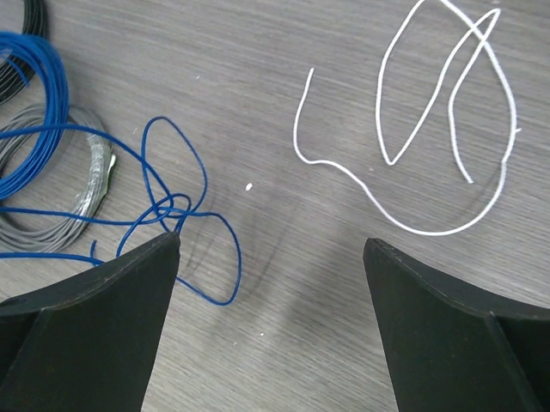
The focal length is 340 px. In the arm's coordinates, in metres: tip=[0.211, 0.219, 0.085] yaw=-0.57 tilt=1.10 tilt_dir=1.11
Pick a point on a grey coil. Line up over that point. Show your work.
Grey coil: at (54, 238)
Where the gripper would land: (294, 256)
Offset right in the image ≈ -0.175 m
Offset up in the image ≈ 0.013 m
Image right, in the arm's axes = (cos(yaw), sin(yaw)) = (cos(-0.57), sin(-0.57)) = (0.842, -0.540)
Image up, in the arm's axes = (-sin(yaw), cos(yaw)) = (0.540, 0.842)
Move = offset right * image right + offset up * image up = -0.175 * (0.842, -0.540) + 0.013 * (0.540, 0.842) = (-0.140, 0.105) m
Target = tip + move = (0.211, 0.219) + (-0.140, 0.105) = (0.071, 0.324) m
Distance to move = sqrt((-0.140)^2 + 0.105^2) = 0.175 m
Lined up to begin with (within 0.02 m)? 0.175 >= 0.02, so no
